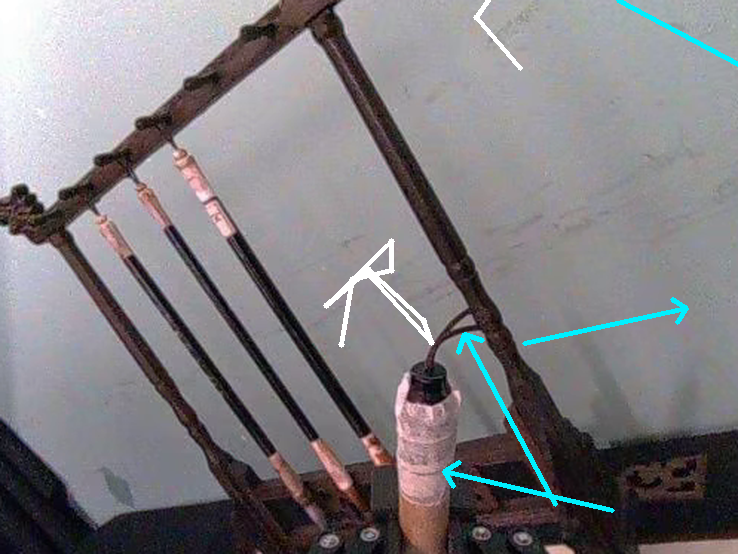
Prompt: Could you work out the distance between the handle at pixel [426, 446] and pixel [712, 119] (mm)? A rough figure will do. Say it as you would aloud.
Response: Two hundred sixty-six millimetres.

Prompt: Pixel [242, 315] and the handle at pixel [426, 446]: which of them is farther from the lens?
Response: Pixel [242, 315].

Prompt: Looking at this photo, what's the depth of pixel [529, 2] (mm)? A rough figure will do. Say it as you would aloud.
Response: Three hundred ten millimetres.

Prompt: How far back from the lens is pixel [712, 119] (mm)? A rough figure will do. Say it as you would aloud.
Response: Two hundred ninety-six millimetres.

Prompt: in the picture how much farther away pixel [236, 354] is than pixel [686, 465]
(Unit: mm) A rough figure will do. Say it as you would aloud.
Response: Two hundred seventeen millimetres.

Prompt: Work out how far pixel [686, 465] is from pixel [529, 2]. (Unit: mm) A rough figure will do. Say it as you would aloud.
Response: Two hundred ninety-two millimetres.

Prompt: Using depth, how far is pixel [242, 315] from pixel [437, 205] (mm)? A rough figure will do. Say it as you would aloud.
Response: Three hundred eighteen millimetres.

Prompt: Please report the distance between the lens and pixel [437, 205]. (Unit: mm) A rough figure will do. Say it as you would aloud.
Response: Two hundred sixty-six millimetres.

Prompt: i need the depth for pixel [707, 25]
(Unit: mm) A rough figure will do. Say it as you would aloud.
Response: Two hundred seventy-nine millimetres.

